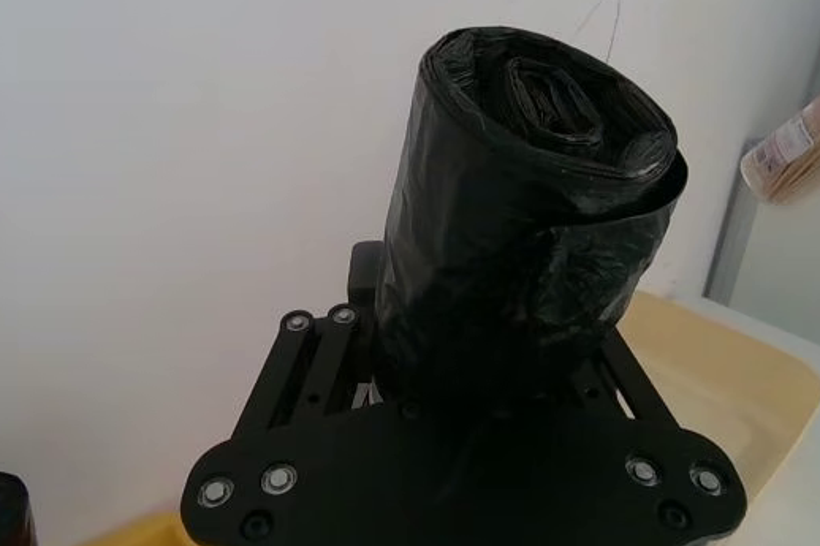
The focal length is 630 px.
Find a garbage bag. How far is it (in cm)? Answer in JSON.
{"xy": [540, 182], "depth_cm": 9.3}
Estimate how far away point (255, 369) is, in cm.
39.5
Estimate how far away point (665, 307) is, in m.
0.711
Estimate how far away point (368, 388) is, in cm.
14.6
